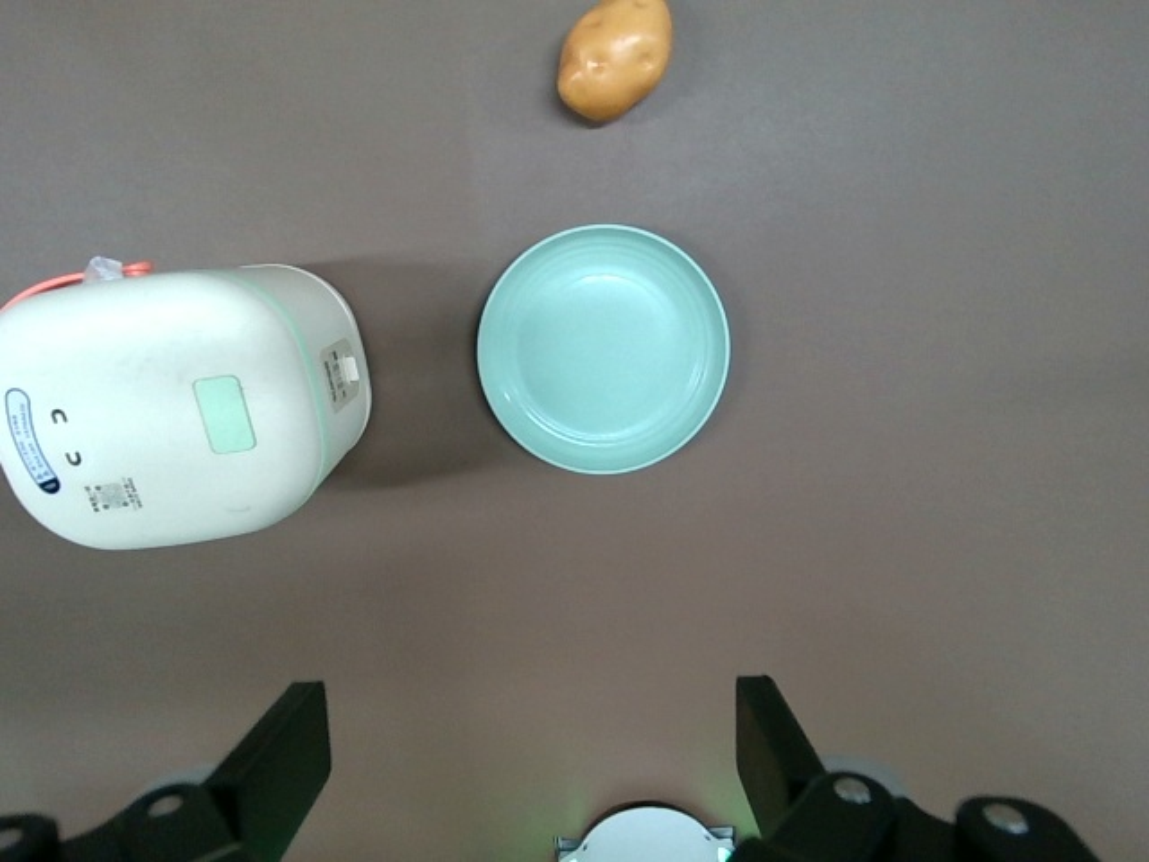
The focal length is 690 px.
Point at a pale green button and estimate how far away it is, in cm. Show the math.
Position in the image: (221, 403)
Edge pixels: (214, 377), (235, 452)
Apparent size = sqrt((235 - 214)**2 + (452 - 377)**2) = 78 px
Real size ~ 4.4 cm
Depth = focal length * real size / apparent size = 690 * 4.4 / 78 = 38.9 cm
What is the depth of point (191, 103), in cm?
51.4
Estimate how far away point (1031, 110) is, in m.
0.522
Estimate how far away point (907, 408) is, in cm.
58.7
